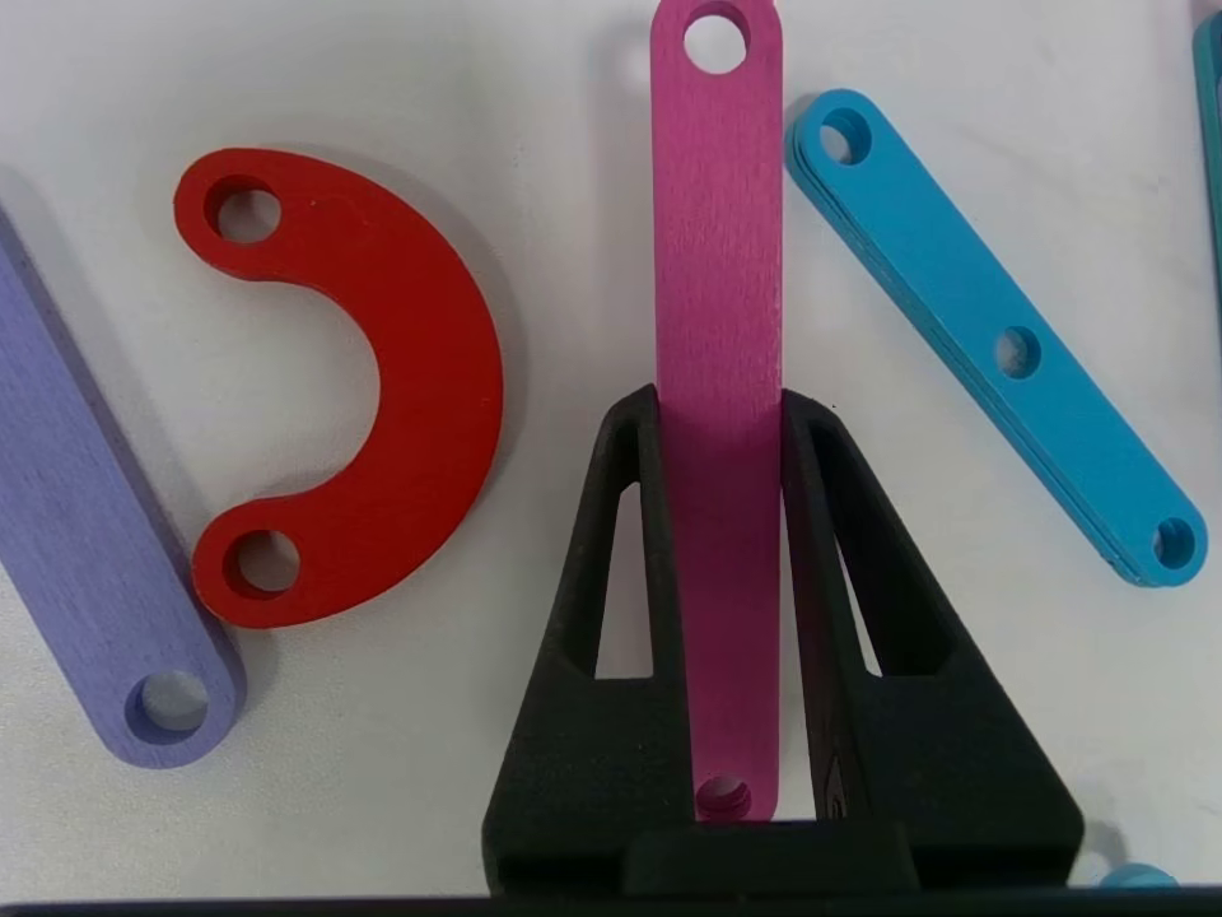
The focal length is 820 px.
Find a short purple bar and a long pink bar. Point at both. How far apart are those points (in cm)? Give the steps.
Short purple bar: pixel (35, 460), depth ≈ 11.2 cm
Long pink bar: pixel (719, 241), depth ≈ 11.6 cm
Gap across the image ≈ 9.9 cm
Depth gap = 11.6 - 11.2 = 0.4 cm
Straight-line distance = √(gap across the image² + depth gap²) = √(9.9² + 0.4²) = 9.9 cm
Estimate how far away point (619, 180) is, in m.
0.141
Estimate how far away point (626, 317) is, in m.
0.140
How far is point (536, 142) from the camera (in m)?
0.138
